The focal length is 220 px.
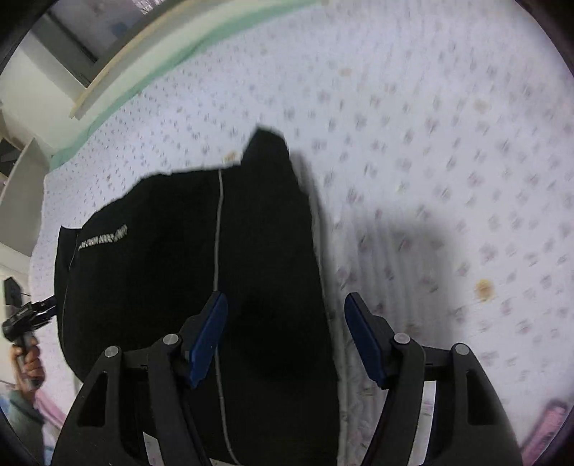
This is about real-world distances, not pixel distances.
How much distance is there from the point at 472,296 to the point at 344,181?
0.591 feet

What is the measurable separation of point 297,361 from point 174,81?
0.713 meters

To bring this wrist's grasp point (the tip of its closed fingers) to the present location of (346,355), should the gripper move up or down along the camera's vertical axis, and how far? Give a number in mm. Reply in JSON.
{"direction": "down", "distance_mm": 65}

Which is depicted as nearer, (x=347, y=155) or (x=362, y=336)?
(x=362, y=336)

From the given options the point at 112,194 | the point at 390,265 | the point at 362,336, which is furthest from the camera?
the point at 112,194

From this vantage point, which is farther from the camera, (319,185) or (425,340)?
(319,185)

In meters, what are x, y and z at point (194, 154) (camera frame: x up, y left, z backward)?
(0.145, 0.153, -0.325)

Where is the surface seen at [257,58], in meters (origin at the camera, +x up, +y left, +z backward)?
(0.391, 0.062, -0.352)

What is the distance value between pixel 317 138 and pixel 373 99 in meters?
0.101

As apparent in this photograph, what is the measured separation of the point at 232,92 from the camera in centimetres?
34.4

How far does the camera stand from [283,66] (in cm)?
31.5

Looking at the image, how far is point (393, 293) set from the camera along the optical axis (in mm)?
180

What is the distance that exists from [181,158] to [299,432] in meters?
0.404

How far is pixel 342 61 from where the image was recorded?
26.8 cm

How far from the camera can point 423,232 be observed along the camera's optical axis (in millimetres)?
184

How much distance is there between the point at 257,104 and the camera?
0.307m

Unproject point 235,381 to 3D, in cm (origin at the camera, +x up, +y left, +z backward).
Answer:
(-10.0, 3.7, -13.3)

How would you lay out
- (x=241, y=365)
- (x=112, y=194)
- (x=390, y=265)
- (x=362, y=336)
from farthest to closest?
1. (x=112, y=194)
2. (x=390, y=265)
3. (x=241, y=365)
4. (x=362, y=336)

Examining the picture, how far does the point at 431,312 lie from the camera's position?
0.162m

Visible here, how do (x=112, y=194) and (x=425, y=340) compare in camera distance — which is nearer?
(x=425, y=340)

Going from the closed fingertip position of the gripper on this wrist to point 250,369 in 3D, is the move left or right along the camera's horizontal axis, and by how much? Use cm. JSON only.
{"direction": "left", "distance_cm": 2.7}

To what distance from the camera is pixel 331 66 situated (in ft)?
0.897

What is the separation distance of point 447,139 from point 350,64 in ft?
0.659

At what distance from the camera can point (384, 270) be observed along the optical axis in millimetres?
188

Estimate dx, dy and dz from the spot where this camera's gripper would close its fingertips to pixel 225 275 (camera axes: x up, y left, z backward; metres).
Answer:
(0.009, 0.050, -0.041)

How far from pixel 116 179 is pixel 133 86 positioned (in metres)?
0.531

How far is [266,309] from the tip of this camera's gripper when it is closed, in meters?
0.036
